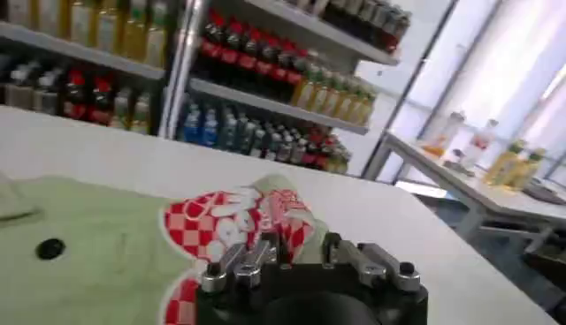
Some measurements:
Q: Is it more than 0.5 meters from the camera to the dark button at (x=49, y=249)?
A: No
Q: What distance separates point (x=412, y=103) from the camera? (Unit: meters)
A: 2.36 meters
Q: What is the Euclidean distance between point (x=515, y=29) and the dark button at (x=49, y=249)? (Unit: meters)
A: 3.13 meters
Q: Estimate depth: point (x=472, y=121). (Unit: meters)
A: 2.64 meters
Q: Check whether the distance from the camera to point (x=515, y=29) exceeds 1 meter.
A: Yes
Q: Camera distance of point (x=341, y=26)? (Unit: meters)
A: 1.26 meters
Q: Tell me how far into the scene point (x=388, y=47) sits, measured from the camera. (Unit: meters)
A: 1.37 meters
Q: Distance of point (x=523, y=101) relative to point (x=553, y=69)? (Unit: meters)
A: 0.34 meters
